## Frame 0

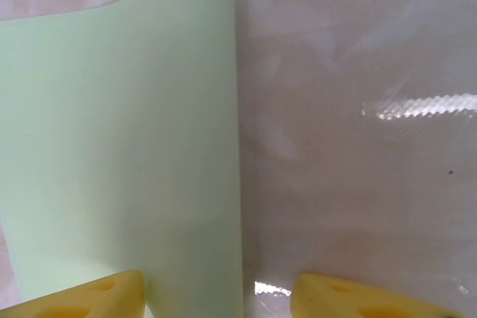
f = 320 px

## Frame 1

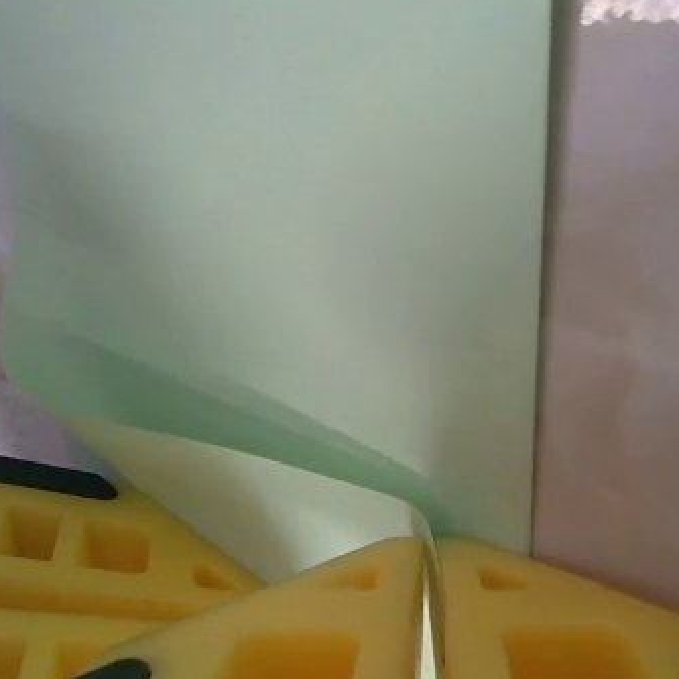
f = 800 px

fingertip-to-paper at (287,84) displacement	left 15 mm, up 54 mm, forward 12 mm
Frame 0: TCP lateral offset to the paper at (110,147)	left 32 mm
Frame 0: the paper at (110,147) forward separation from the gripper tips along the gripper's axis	15 mm
